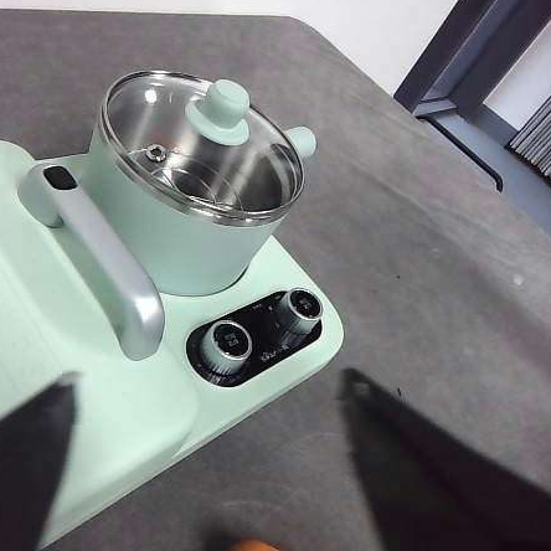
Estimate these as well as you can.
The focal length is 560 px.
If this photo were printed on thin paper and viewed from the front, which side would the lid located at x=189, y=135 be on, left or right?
Left.
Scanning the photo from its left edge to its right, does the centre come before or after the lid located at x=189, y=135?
After.
